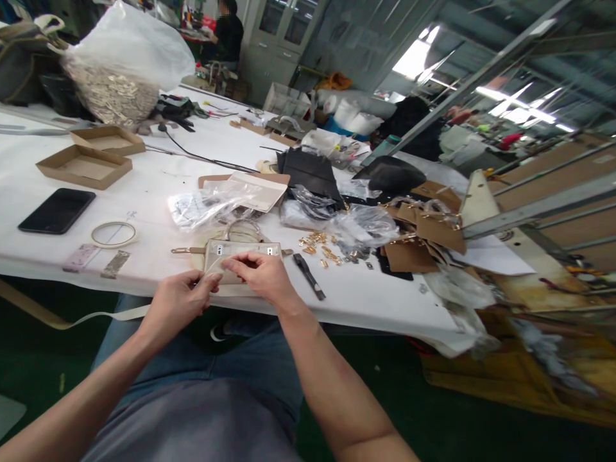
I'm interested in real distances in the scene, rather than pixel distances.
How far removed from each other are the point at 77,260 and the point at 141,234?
13.5 cm

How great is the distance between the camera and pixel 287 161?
0.81 metres

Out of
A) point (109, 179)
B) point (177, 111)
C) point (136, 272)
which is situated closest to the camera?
point (136, 272)

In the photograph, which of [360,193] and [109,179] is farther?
[360,193]

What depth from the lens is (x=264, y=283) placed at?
0.32m

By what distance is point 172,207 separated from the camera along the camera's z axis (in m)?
0.45

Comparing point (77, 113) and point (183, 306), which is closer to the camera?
point (183, 306)

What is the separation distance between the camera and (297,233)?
0.64 metres

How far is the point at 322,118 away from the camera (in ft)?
10.87

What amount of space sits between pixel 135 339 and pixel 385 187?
1.06m

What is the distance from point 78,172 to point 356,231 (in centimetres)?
82.5

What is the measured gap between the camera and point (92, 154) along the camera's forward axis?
0.43 meters

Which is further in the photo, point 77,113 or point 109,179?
point 77,113

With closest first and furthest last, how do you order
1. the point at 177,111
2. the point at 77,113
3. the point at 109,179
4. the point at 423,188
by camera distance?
the point at 109,179 → the point at 77,113 → the point at 177,111 → the point at 423,188

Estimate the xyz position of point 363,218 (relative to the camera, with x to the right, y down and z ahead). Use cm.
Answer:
(15.7, -4.9, 66.7)

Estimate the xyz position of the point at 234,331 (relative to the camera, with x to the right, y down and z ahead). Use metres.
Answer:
(-0.325, 0.595, 0.835)

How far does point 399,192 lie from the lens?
1.01 m

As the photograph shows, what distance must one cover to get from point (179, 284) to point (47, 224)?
1.254ft

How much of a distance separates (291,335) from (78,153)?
2.726 feet

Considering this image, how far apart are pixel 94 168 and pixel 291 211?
1.924 ft

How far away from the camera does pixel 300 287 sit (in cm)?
52.1

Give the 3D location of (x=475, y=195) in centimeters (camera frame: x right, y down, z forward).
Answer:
(67.8, -19.7, 106.5)

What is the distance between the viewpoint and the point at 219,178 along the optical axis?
2.034ft
